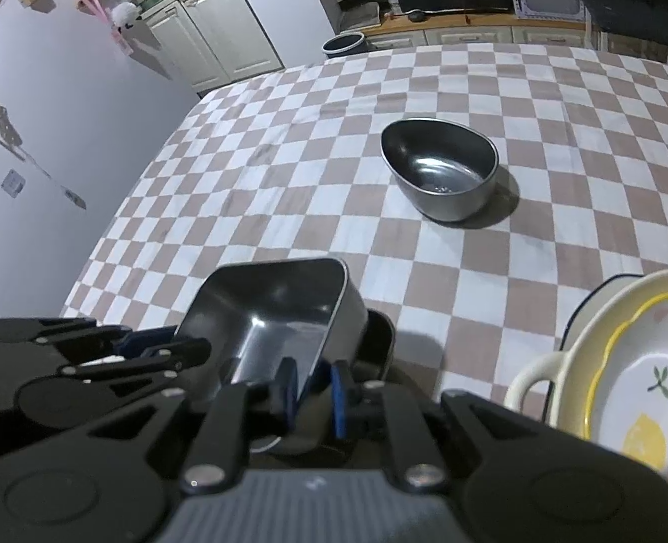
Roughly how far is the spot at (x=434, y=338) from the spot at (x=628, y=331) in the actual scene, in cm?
13.9 cm.
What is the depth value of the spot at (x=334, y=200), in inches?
14.5 in.
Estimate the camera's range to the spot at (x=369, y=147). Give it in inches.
15.5 in.
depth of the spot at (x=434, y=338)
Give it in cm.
26.0 cm.
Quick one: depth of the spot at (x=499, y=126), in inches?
13.7 in.
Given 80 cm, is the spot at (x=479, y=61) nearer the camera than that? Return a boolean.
True
